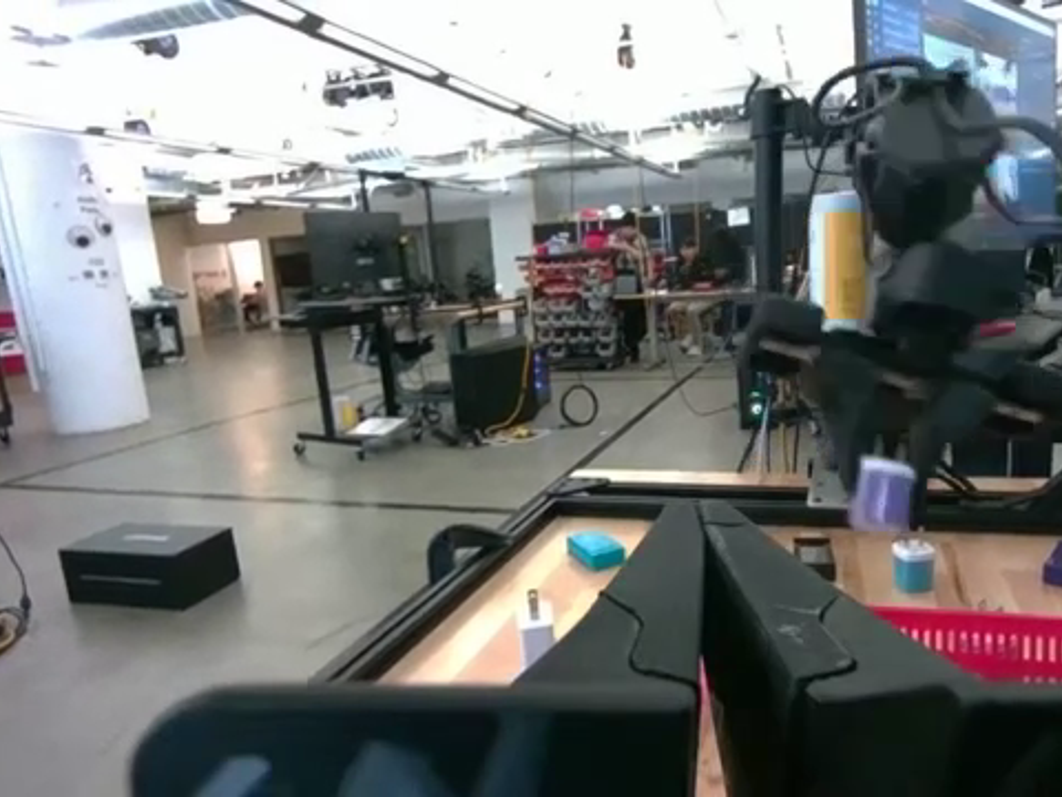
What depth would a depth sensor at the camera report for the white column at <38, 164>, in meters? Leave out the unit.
4.32

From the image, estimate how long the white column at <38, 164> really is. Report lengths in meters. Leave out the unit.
1.85

